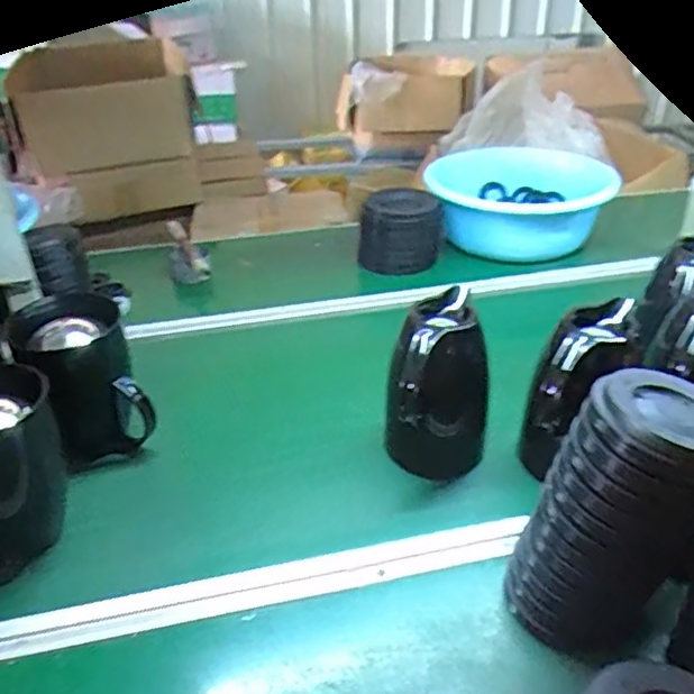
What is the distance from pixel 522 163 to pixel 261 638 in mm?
1213

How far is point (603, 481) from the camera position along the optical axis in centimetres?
55.7

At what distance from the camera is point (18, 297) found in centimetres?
102.6

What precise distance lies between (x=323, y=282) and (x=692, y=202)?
74.0 centimetres

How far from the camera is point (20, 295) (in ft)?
3.368

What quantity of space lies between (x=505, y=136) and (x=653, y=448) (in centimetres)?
171.9

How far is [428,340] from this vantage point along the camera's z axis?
0.705 meters

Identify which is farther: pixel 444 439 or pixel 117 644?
pixel 444 439

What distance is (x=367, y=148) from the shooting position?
110.51 inches

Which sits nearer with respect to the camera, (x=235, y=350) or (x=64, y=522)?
(x=64, y=522)

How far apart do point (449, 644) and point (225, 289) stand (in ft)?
2.831

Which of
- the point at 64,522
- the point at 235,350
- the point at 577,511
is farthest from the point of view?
the point at 235,350

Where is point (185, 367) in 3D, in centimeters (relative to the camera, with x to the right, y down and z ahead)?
(-26.2, 3.4, 107.0)

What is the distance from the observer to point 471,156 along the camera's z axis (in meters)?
1.481

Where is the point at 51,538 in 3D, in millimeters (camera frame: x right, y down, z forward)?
(-329, 213, 731)

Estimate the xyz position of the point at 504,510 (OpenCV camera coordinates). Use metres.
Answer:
(0.183, 0.189, 0.763)

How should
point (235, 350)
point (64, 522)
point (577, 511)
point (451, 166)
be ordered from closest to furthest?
point (577, 511), point (64, 522), point (235, 350), point (451, 166)

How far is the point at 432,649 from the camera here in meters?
0.606

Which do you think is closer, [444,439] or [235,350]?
[444,439]

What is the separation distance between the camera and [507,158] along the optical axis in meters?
1.523

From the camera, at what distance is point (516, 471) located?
2.669ft

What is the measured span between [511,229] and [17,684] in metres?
1.088

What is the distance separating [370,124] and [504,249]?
1.520 m
